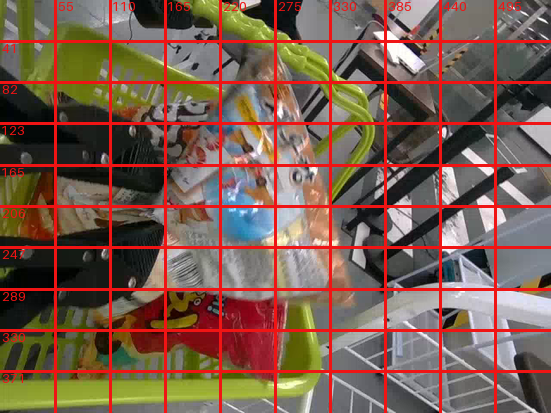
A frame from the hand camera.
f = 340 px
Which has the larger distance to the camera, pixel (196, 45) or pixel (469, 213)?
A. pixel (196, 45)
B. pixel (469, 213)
B
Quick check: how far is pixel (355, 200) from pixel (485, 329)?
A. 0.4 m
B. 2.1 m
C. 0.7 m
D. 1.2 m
D
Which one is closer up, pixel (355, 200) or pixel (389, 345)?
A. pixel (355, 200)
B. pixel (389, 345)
B
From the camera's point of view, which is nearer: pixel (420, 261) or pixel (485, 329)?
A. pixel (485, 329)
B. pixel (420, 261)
A
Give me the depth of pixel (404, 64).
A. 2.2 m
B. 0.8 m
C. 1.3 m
C
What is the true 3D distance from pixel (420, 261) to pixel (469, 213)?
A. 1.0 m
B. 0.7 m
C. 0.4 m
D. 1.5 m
D
